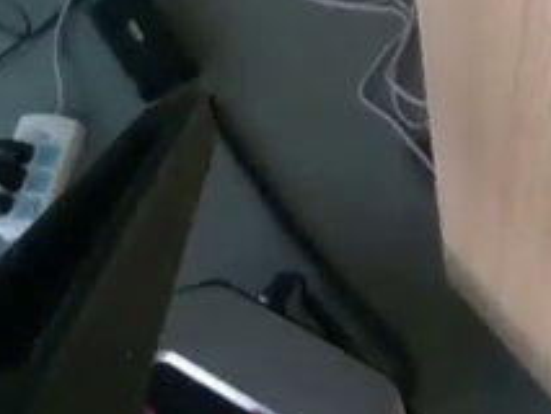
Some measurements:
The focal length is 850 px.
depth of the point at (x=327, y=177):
3.8 feet
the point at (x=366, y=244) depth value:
3.7 feet
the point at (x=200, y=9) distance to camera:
4.3 feet
